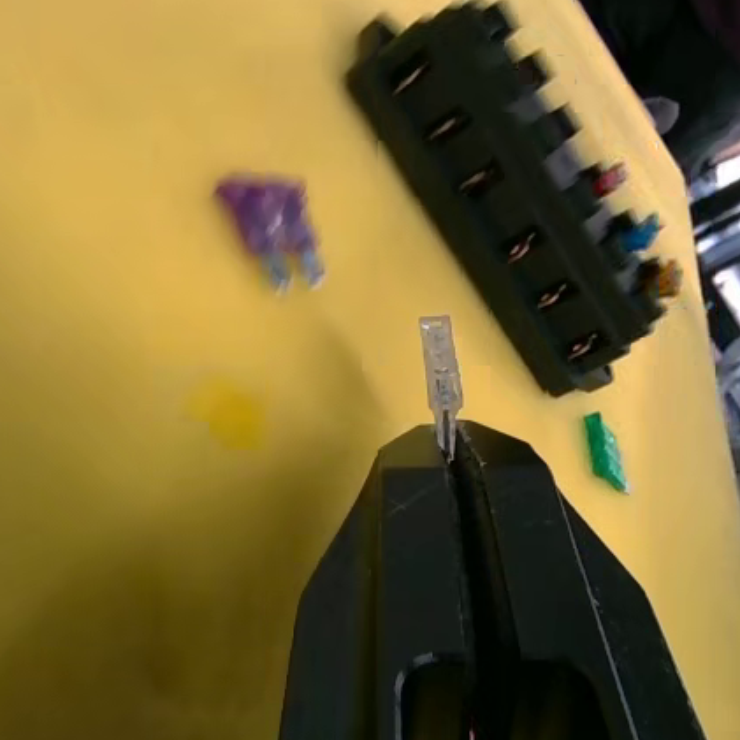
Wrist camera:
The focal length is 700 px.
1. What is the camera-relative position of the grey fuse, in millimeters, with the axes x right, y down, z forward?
(9, -3, 102)
